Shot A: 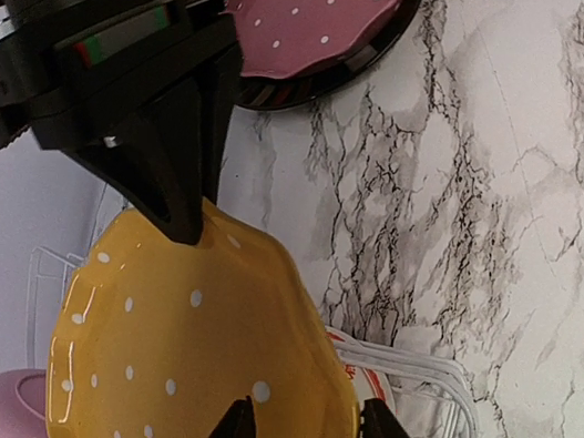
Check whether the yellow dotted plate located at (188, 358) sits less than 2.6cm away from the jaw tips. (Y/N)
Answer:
N.
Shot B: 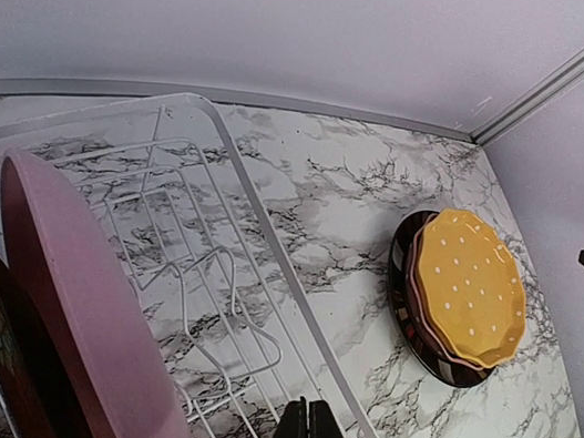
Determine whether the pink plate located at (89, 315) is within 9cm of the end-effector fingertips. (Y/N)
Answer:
Y.
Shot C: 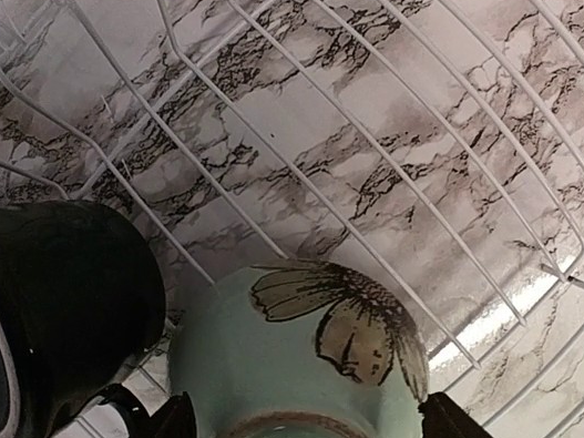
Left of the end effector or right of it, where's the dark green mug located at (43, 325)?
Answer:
Left.
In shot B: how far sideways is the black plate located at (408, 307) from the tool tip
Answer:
10.3cm to the right.
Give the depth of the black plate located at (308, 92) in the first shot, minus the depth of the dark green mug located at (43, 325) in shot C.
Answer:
17.8cm.
